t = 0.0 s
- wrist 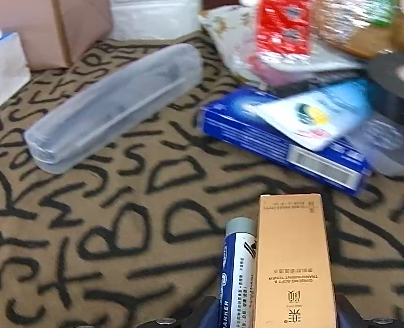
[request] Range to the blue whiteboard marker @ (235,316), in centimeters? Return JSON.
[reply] {"value_cm": 12.8}
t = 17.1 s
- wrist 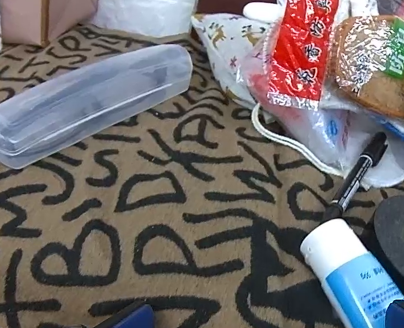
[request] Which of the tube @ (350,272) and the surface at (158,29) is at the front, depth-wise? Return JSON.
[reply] {"value": "tube @ (350,272)"}
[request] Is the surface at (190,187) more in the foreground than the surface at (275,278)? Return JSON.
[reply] {"value": false}
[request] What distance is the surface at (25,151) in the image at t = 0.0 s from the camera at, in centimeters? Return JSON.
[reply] {"value_cm": 27.8}
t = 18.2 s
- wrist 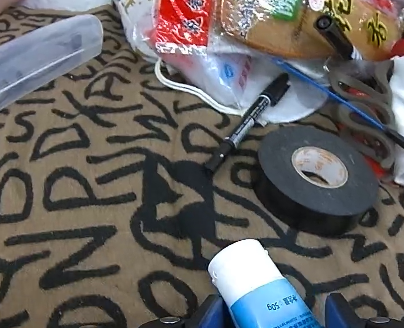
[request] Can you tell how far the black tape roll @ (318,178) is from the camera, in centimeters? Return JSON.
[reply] {"value_cm": 21.7}
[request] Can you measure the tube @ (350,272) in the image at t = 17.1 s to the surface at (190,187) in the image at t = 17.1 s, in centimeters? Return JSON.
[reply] {"value_cm": 10.1}
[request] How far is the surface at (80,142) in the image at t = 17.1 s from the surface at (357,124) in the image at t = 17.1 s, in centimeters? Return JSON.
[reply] {"value_cm": 20.4}
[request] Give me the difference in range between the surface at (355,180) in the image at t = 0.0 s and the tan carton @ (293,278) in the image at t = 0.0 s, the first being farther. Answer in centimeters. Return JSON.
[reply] {"value_cm": 7.1}
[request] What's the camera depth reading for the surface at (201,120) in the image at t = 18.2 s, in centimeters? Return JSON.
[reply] {"value_cm": 25.8}
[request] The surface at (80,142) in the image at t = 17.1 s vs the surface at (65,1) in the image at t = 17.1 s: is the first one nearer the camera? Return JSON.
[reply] {"value": true}
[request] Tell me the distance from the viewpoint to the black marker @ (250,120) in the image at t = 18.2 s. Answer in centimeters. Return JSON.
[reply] {"value_cm": 25.6}
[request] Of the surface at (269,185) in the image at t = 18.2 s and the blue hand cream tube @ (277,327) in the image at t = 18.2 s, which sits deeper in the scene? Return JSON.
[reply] {"value": "surface at (269,185) in the image at t = 18.2 s"}
